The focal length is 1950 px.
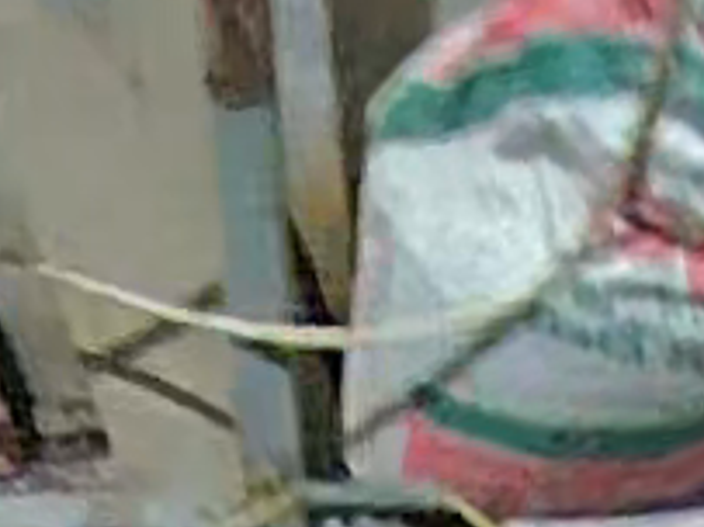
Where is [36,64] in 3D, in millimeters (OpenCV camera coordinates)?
(-196, -124, 1196)

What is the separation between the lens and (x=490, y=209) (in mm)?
1112

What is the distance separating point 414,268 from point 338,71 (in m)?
0.215

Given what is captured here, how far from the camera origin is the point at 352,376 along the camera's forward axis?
116.5 centimetres

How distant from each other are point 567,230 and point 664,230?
0.248 feet

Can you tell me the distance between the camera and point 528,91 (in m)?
1.056

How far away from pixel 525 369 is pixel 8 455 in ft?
1.588

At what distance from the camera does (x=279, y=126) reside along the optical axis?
53.46 inches

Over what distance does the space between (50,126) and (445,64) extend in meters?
0.292

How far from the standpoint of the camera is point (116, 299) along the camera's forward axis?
3.963ft

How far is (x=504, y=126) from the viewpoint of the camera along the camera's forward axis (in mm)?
1075

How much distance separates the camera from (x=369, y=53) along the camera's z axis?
52.35 inches

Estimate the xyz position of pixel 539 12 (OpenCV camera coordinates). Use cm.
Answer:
(10.4, -14.1, 110.3)

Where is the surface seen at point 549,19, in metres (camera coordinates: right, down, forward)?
(0.111, -0.138, 1.113)

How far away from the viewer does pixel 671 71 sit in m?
0.993

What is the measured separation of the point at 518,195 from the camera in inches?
43.21

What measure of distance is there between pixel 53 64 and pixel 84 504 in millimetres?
326

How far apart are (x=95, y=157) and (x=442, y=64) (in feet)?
1.007
